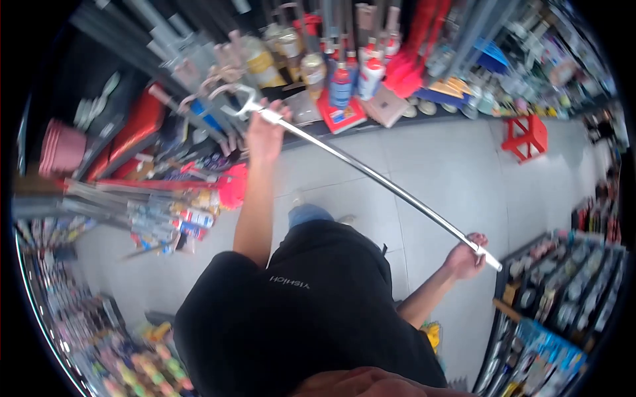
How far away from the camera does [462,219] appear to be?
122.6 centimetres

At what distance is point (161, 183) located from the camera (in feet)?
4.63

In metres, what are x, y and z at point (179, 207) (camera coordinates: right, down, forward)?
(-1.271, 0.073, 1.469)

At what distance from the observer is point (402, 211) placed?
1.45 m

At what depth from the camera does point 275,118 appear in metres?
0.41

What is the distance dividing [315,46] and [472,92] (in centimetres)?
114.5

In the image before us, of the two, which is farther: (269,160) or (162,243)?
(162,243)

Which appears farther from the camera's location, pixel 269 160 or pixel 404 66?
pixel 404 66

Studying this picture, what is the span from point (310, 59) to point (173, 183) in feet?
5.06

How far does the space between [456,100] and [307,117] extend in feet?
3.71

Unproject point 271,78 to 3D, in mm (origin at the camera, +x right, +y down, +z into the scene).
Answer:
(-261, -603, 862)

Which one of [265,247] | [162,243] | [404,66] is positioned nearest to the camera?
[265,247]

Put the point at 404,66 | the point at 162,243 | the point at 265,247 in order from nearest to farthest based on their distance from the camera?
the point at 265,247 → the point at 404,66 → the point at 162,243

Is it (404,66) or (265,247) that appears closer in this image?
(265,247)

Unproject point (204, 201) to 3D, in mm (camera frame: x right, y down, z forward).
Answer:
(-1032, 16, 1557)

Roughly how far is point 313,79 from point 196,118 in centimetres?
67.6

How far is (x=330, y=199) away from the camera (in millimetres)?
1644

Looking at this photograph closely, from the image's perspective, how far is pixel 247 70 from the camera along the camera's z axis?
0.72 metres

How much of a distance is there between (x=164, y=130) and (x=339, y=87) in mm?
1092

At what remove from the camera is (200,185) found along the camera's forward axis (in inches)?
59.02

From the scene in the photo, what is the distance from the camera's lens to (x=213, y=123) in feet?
3.43

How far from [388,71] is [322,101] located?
46.1 cm

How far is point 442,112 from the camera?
142.5cm
